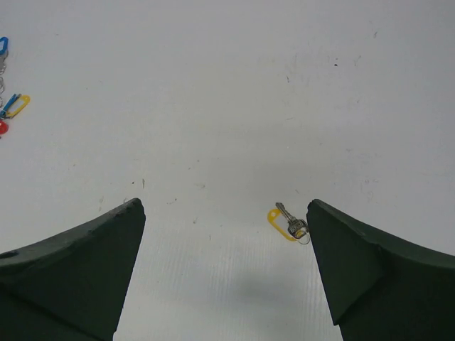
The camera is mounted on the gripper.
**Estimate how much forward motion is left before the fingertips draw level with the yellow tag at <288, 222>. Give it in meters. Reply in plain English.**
The axial distance from the jaws to the yellow tag at <288, 222> is 0.090 m.

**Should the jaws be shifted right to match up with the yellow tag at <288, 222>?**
Yes

